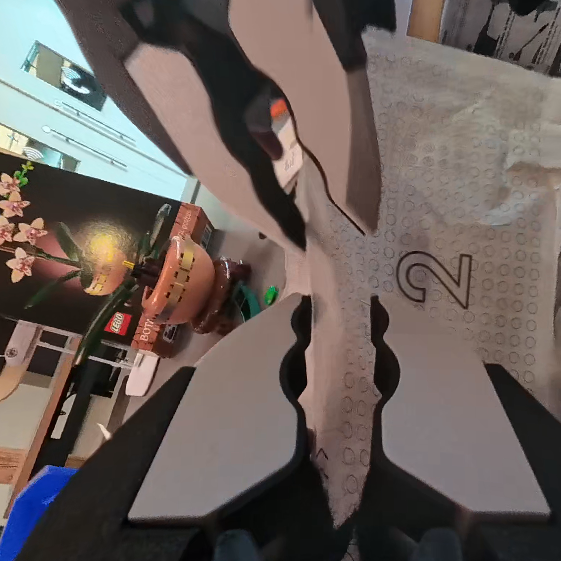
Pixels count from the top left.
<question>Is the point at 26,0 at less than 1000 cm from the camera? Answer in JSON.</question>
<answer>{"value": true}</answer>
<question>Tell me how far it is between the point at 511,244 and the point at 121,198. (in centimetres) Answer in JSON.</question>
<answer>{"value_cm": 47.0}</answer>
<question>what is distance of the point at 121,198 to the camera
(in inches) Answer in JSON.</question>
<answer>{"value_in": 21.4}</answer>
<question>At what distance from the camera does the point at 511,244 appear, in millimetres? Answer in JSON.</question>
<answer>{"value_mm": 203}</answer>
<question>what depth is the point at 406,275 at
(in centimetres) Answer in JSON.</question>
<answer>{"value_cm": 18.7}</answer>
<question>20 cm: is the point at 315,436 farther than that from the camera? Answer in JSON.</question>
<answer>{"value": false}</answer>
